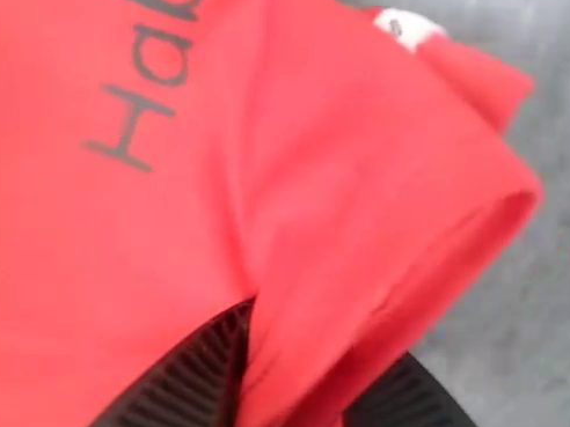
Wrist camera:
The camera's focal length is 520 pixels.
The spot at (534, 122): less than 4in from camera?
no
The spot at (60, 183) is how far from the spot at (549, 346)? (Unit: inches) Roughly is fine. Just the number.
6
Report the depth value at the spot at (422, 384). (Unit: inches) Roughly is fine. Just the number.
4
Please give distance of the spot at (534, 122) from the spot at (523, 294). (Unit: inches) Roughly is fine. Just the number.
2
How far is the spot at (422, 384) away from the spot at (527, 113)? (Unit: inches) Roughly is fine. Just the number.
3
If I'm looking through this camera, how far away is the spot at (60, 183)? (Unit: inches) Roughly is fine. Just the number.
5
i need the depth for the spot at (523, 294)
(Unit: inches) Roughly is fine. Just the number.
6
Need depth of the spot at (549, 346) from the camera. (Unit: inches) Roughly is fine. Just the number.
6
